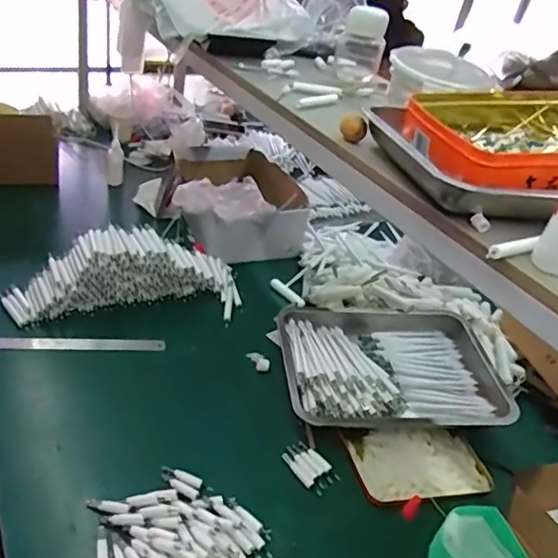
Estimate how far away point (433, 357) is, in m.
0.919
